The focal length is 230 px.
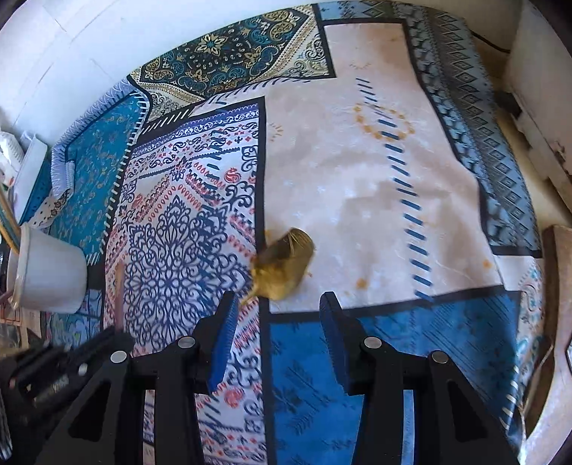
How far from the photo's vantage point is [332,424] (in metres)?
0.11

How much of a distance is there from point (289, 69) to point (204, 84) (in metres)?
0.10

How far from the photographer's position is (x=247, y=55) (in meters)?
0.21

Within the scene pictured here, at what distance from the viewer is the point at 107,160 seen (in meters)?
0.24

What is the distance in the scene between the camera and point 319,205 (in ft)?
0.50

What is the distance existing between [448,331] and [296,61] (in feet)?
0.94

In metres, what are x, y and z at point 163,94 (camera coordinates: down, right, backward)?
(-0.189, -0.162, -0.242)

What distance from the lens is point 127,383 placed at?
49 millimetres

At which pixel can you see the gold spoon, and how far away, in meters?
(283, 267), 0.133 meters

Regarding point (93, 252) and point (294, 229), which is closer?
point (294, 229)

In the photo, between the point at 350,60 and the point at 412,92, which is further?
the point at 350,60

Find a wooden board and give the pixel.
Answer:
(564, 294)

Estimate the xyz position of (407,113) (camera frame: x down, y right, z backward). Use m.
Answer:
(-0.107, 0.109, -0.167)

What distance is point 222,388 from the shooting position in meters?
0.13

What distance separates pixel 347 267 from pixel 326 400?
8.6cm

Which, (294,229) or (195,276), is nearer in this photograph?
(294,229)

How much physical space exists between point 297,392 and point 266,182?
0.475 feet

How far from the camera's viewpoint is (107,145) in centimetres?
25.2

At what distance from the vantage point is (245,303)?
0.14 m
